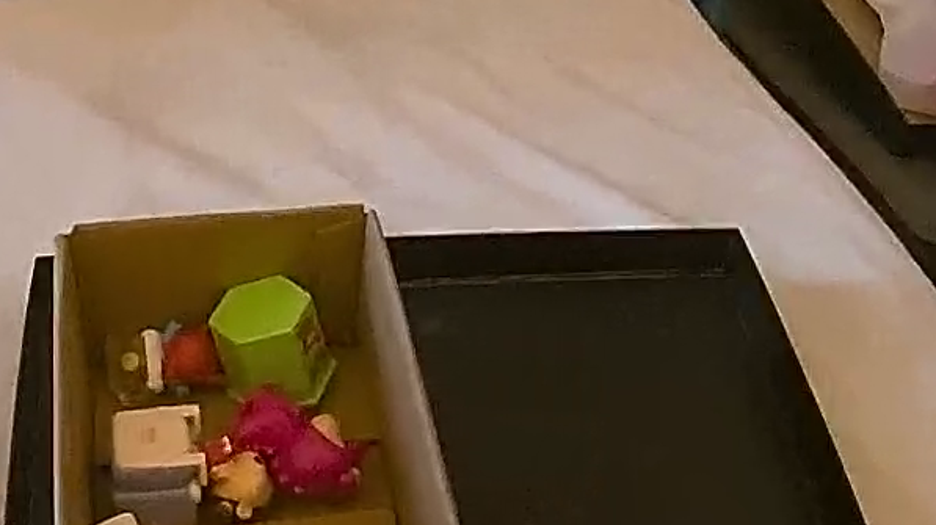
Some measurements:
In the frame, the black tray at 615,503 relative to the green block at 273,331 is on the right.
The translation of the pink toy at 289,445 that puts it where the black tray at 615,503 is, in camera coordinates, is 163mm to the right, 33mm down and 28mm forward.
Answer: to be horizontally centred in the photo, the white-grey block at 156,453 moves right.
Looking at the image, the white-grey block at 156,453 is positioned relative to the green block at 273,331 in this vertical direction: down.
